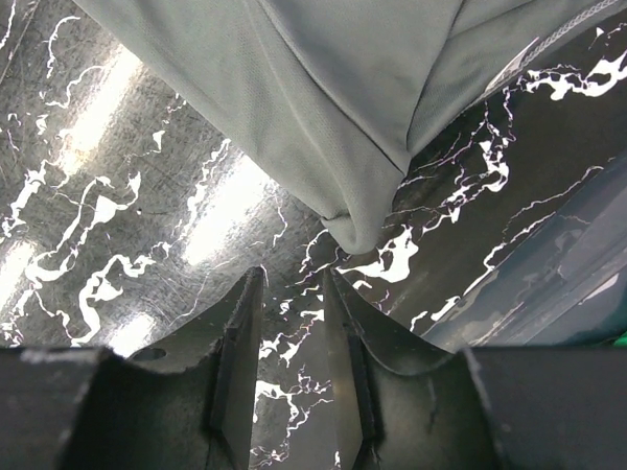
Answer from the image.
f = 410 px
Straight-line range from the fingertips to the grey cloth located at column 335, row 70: 0.124 metres.
